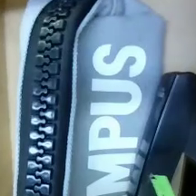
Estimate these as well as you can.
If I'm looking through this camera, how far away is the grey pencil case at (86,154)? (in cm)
That's 18.2 cm.

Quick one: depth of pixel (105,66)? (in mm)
I'd say 186 mm.

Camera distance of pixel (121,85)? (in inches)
Maybe 7.4 in.

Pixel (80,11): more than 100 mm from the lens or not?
yes

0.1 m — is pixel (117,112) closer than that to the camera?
no

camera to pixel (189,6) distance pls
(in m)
It's 0.226 m away.

